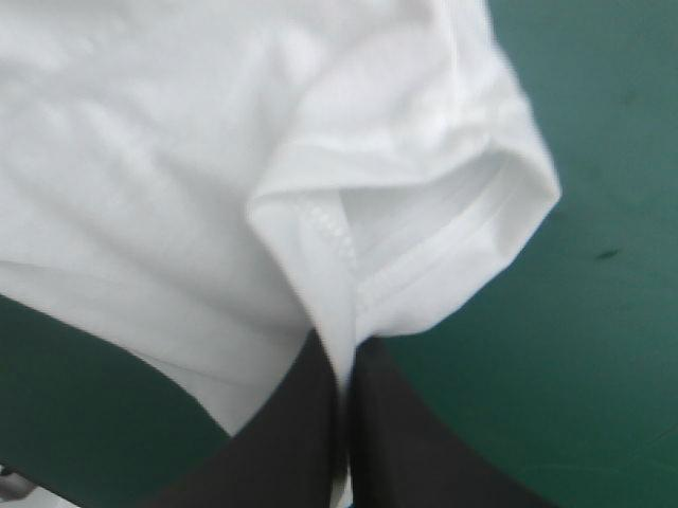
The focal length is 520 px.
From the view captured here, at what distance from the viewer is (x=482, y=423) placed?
179mm

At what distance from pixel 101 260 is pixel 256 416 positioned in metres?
0.10

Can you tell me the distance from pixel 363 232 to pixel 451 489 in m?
0.09

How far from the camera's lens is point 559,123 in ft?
0.47

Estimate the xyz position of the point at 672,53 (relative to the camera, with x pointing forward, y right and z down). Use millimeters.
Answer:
(134, 85, -45)

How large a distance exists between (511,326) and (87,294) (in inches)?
5.23

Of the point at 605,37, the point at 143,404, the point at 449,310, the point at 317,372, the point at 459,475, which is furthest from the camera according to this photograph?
the point at 143,404

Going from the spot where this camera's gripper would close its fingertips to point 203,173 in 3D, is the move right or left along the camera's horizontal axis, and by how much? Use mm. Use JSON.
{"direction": "left", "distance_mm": 40}

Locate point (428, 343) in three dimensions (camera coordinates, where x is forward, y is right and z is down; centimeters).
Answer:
(17.2, 3.0, 3.8)

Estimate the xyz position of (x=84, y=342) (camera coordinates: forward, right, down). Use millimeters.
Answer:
(189, -91, 41)

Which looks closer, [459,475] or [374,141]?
[459,475]

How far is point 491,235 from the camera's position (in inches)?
5.96

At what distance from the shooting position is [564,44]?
5.38 inches

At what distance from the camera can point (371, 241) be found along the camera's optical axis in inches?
5.84

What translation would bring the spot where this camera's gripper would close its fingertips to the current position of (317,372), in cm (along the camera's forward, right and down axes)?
(-2.6, -0.5, -0.6)

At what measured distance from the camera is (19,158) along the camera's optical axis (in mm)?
156

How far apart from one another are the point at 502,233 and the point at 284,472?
105mm

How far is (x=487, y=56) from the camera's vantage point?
0.461ft

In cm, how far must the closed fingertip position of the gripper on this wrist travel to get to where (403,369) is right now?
5.9

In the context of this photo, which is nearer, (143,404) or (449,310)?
(449,310)

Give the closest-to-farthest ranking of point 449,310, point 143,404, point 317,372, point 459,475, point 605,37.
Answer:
point 459,475
point 317,372
point 605,37
point 449,310
point 143,404

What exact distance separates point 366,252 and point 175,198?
0.06m

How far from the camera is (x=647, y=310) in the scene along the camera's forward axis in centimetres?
15.9

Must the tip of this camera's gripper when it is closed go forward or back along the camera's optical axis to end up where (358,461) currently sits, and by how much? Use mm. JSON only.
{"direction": "back", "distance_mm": 29}

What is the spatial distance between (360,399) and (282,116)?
0.09 meters

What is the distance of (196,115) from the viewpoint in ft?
0.49
